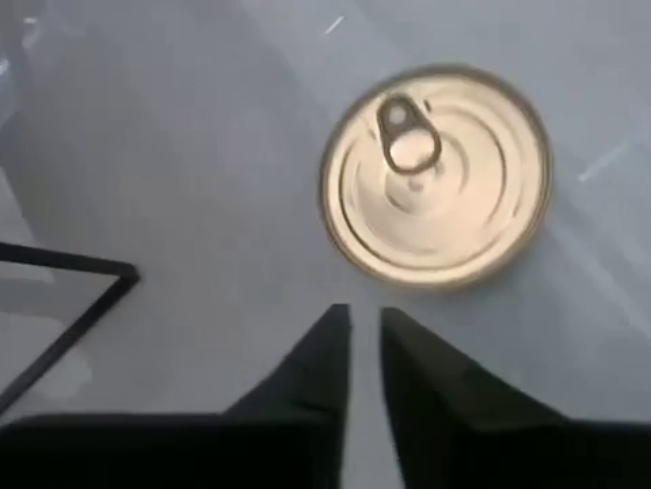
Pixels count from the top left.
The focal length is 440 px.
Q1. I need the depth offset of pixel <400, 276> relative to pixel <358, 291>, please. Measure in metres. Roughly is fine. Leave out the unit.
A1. -0.05

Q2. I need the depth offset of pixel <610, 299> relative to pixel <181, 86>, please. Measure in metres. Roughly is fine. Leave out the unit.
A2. -0.11

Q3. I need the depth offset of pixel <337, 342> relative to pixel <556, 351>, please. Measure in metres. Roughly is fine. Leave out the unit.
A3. -0.10

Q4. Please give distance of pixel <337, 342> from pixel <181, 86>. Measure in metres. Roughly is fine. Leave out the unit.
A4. 0.26

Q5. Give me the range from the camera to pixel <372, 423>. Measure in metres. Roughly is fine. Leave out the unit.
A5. 0.20

